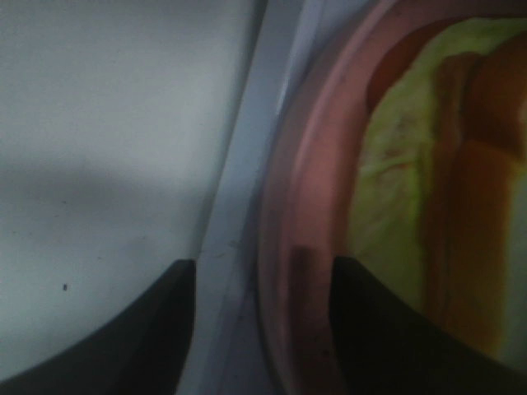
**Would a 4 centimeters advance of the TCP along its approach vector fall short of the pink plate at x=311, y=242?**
No.

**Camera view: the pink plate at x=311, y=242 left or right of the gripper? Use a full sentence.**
From the hand's current position, the pink plate at x=311, y=242 is to the right.

